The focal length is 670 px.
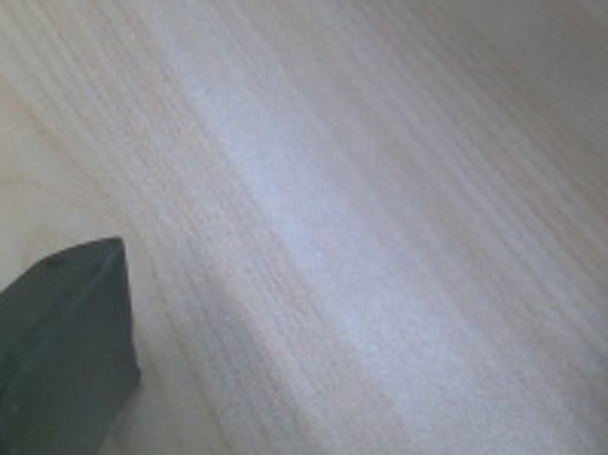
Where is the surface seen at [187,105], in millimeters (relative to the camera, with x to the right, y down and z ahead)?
(-22, -23, 129)

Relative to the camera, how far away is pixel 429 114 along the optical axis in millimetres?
125

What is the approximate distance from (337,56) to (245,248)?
4.6cm

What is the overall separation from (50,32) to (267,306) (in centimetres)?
7.9

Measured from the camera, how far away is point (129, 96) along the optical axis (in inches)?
5.17

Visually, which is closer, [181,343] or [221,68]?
[181,343]

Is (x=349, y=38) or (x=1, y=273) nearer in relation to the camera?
(x=1, y=273)

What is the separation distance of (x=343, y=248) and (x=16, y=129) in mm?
67

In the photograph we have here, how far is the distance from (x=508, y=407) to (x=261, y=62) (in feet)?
0.263

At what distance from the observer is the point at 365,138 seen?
0.123m

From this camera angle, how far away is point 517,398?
98mm

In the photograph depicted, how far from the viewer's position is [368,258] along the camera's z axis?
11.1 centimetres

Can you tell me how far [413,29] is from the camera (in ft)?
0.445

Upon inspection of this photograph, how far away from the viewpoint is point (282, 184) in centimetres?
11.9

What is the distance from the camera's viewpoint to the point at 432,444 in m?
0.095

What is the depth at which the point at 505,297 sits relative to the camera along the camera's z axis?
0.105 metres

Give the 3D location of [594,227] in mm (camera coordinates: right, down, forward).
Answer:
(50, 0, 110)

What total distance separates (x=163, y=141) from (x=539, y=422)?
8.1 cm

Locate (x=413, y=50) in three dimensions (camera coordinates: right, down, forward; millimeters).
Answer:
(22, -36, 133)

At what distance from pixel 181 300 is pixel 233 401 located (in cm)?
1.9

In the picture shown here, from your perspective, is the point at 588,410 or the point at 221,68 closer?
the point at 588,410
